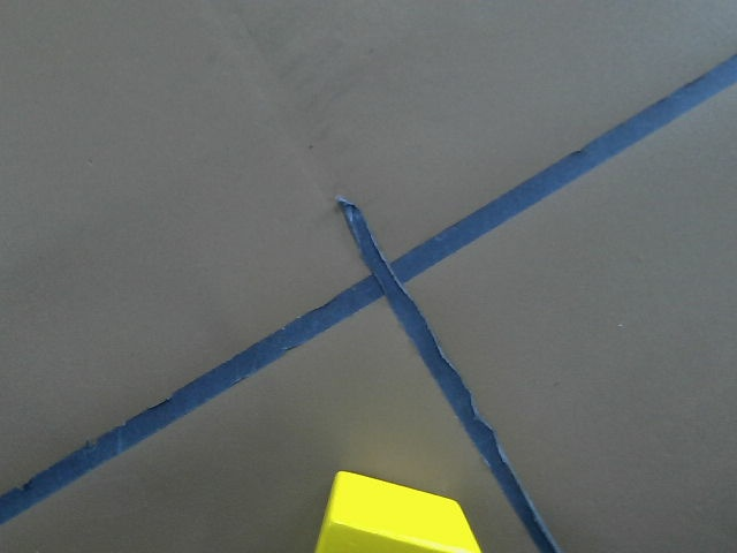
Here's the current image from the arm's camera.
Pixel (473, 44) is 0.0 cm above the tabletop.
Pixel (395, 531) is 4.9 cm above the tabletop.
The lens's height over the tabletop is 21.6 cm.
